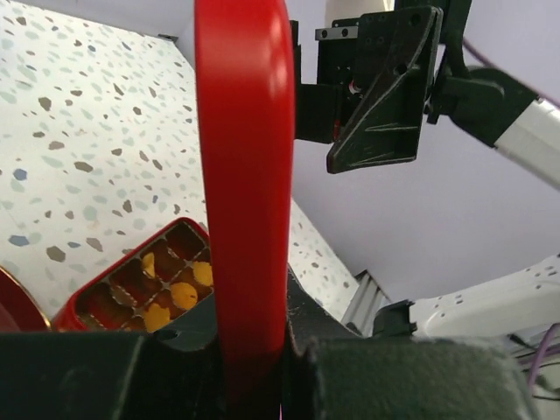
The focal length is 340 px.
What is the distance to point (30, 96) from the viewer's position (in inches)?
16.67

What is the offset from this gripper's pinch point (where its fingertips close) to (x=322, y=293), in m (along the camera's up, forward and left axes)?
(-0.124, 0.480, -0.076)

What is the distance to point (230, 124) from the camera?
4.3 cm

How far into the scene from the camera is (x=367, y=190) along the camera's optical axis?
0.749m

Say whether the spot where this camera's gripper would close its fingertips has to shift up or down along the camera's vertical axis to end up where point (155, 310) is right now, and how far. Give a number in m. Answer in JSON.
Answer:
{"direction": "down", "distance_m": 0.073}

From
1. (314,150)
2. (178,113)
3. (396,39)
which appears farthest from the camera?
(314,150)

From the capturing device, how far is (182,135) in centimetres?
60.6

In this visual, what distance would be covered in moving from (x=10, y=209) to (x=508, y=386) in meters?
0.419

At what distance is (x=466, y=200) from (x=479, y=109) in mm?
417

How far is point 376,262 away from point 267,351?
0.754 meters

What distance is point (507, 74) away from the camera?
0.973ft

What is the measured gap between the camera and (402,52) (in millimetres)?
223

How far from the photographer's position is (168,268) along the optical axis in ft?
1.225

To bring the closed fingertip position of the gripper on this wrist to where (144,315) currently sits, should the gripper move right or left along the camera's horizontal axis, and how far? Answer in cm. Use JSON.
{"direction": "left", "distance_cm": 12.7}

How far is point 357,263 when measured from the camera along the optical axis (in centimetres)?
80.2

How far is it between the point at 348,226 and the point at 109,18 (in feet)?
2.141

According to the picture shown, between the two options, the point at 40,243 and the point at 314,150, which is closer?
the point at 40,243

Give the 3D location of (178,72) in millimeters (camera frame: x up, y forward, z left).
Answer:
(303, 730, 230)

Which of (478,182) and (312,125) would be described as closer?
(312,125)

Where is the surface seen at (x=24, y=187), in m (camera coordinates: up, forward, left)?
(0.026, 0.354, 0.274)

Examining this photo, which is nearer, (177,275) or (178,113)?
(177,275)

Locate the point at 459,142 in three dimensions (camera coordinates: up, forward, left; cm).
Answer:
(13.6, 65.2, -33.5)

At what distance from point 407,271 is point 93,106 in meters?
0.677

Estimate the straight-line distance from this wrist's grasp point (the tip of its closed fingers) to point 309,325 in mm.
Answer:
70

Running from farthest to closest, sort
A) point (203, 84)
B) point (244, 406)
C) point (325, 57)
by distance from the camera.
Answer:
point (325, 57)
point (244, 406)
point (203, 84)

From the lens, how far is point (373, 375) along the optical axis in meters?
0.033

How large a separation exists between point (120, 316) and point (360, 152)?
0.836ft
